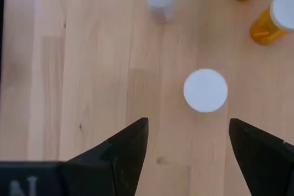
1. Q: in the gripper's own frame, how should the end effector translate to align with the orange bottle at pixel x=205, y=90 in cm?
2.3 centimeters to the right; 0.2 centimeters up
2. how far do the fingers have to go forward to get to the orange bottle at pixel x=205, y=90
Use cm.
about 7.1 centimeters
